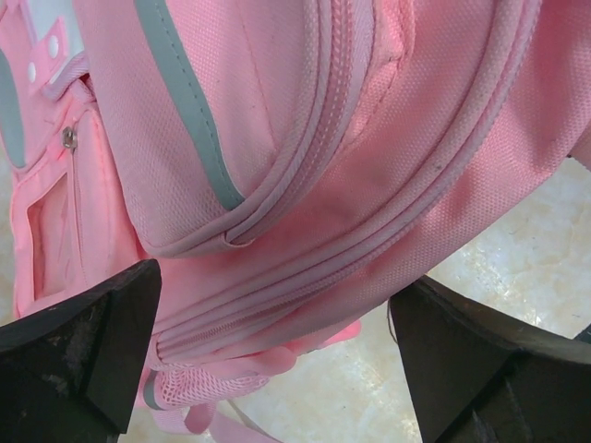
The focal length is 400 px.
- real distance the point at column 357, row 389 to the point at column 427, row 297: 24.8 cm
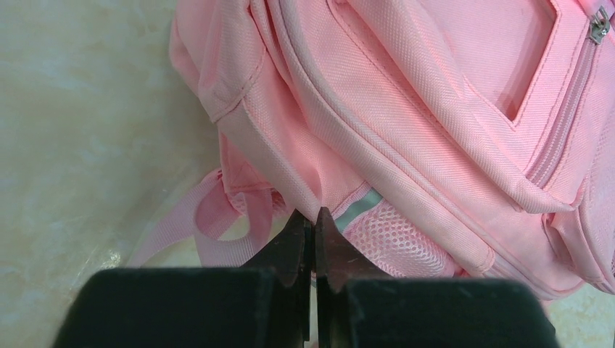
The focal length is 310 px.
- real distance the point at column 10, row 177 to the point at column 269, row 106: 13.3 cm
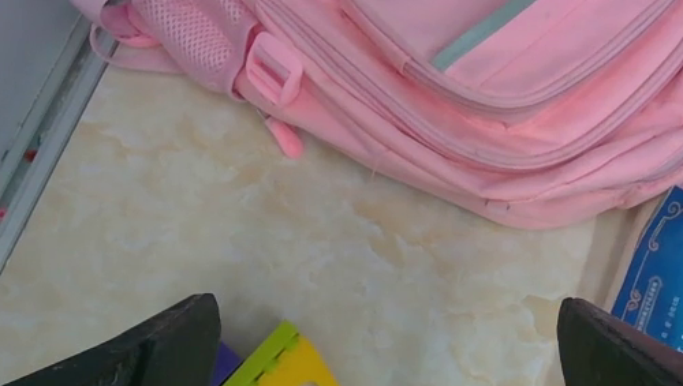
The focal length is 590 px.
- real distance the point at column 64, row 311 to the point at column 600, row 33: 34.6 cm
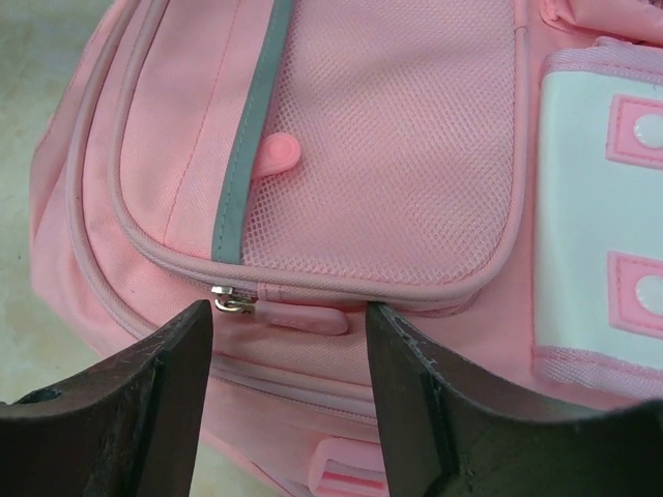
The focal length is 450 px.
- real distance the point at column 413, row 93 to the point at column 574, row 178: 6.4 cm
